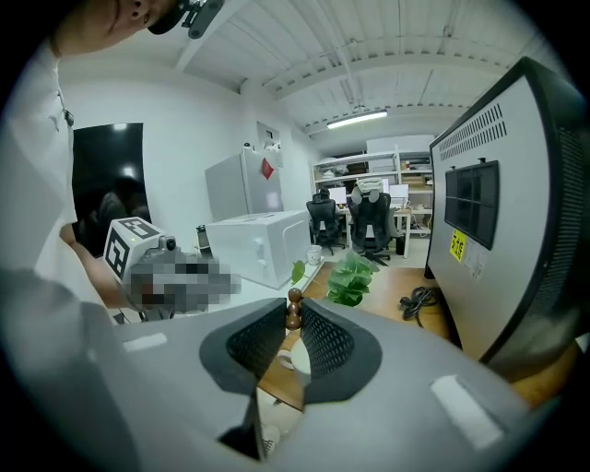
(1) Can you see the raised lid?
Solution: no
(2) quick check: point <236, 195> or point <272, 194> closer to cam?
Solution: point <236, 195>
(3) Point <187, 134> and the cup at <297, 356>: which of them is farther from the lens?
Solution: point <187, 134>
